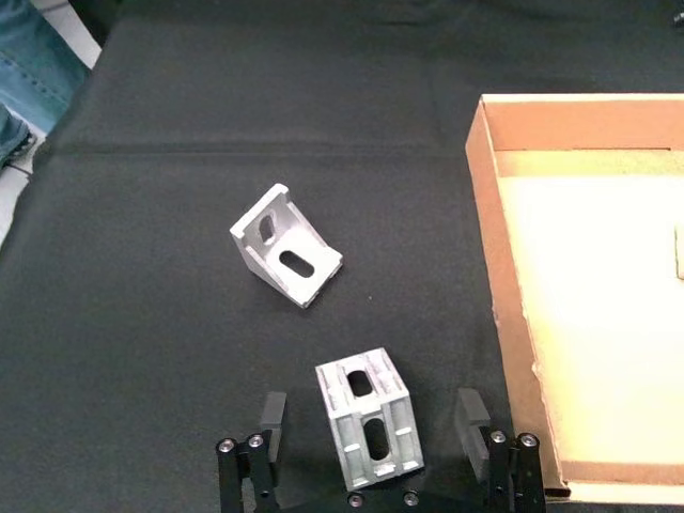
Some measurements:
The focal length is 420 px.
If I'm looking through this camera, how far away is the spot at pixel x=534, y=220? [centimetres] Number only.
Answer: 24.3
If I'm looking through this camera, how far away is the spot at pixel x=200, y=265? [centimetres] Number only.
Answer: 23.2
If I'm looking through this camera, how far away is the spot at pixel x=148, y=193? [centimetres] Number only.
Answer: 25.6
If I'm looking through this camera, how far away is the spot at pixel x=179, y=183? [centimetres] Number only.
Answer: 26.0
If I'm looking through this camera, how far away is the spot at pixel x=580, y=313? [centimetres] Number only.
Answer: 21.7
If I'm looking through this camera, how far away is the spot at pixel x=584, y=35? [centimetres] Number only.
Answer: 32.3
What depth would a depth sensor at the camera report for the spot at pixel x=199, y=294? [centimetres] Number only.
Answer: 22.4
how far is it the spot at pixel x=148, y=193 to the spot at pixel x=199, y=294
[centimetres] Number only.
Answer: 7.9
